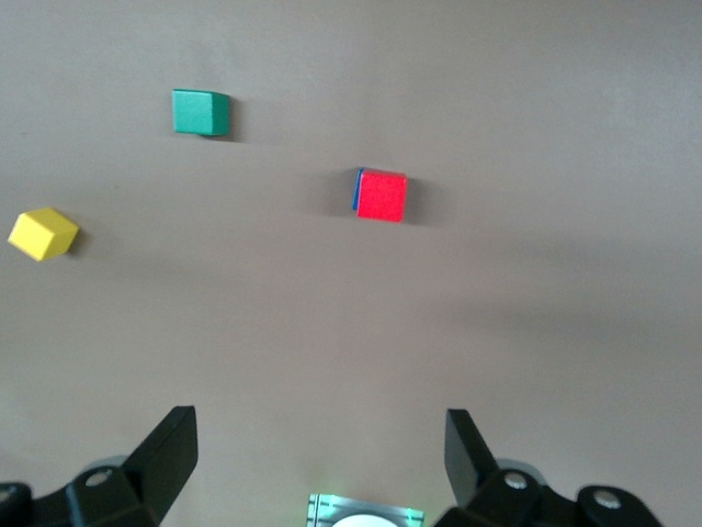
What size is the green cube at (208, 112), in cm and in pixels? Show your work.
Real span ≈ 6.4 cm
Edge pixels: (173, 112), (228, 112)
Span in pixels = 228 − 173 = 55 px
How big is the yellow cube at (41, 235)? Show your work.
Real span ≈ 6.9 cm
Edge pixels: (28, 255), (57, 212)
Span in pixels = √((57 − 28)² + (255 − 212)²) = 52 px
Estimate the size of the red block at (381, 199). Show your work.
Real span ≈ 5.3 cm
Edge pixels: (379, 220), (384, 172)
Span in pixels = √((384 − 379)² + (220 − 172)²) = 48 px
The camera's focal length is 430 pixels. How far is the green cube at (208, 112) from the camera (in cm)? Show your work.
Depth = focal length × real span ÷ span in pixels = 430 × 6.4 ÷ 55 = 50.0 cm
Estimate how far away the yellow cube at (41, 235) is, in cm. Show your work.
Depth = focal length × real span ÷ span in pixels = 430 × 6.9 ÷ 52 = 57.1 cm
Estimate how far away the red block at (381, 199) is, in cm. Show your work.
Depth = focal length × real span ÷ span in pixels = 430 × 5.3 ÷ 48 = 47.5 cm
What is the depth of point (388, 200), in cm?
47.2
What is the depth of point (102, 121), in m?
0.561
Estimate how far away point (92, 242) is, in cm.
61.6
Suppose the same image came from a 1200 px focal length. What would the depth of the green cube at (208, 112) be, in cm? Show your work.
Depth = focal length × real span ÷ span in pixels = 1200 × 6.4 ÷ 55 = 139.6 cm
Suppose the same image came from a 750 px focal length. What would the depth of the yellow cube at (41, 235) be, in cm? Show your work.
Depth = focal length × real span ÷ span in pixels = 750 × 6.9 ÷ 52 = 99.5 cm
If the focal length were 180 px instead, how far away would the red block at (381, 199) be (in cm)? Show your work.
Depth = focal length × real span ÷ span in pixels = 180 × 5.3 ÷ 48 = 19.9 cm
